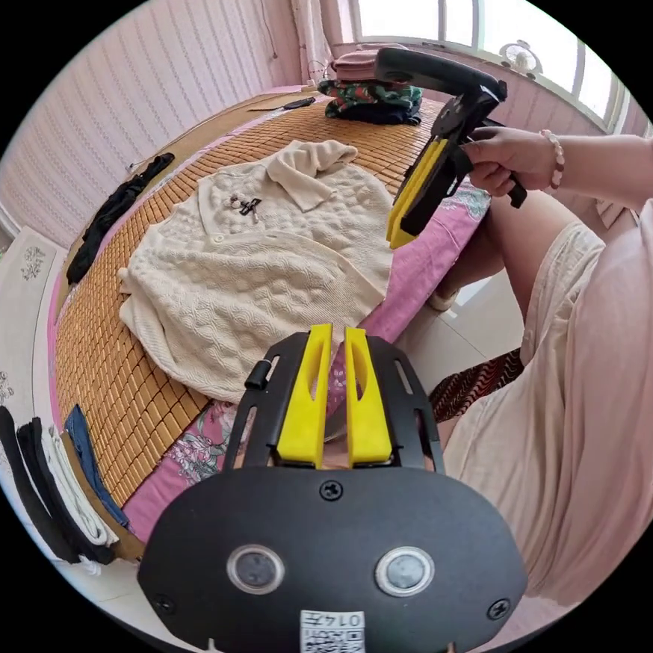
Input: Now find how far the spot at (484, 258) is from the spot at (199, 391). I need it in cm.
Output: 67.8
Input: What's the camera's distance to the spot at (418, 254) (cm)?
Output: 30.4
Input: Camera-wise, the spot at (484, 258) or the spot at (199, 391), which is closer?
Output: spot at (199, 391)
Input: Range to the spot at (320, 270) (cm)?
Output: 29.6
